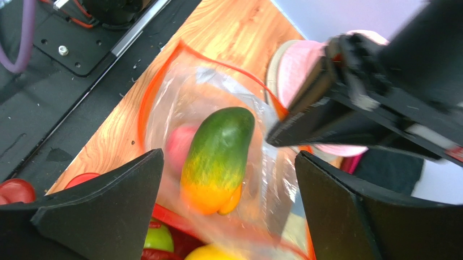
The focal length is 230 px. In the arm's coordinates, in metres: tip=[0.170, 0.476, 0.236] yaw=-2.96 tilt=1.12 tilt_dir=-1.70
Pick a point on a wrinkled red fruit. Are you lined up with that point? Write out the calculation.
Wrinkled red fruit: pixel (16, 189)
Spot straight below the gripper: (149, 160)
Gap right in the picture ≈ -0.126 m
Gap up in the picture ≈ -0.025 m
Picture right, in the arm's axes = (cos(yaw), sin(yaw)) = (cos(-2.96), sin(-2.96)) = (-0.984, -0.181)
Picture up, in the arm's axes = (-sin(yaw), cos(yaw)) = (0.181, -0.984)
Move = gap right · picture right + gap up · picture up = -0.126 · (-0.984, -0.181) + (-0.025) · (0.181, -0.984) = (0.119, 0.047) m
Target = tip + move = (0.170, 0.476) + (0.119, 0.047) = (0.289, 0.523) m
Distance to move = √(0.119² + 0.047²) = 0.128 m
Lined up (within 0.02 m)? 0.128 ≥ 0.02, so no
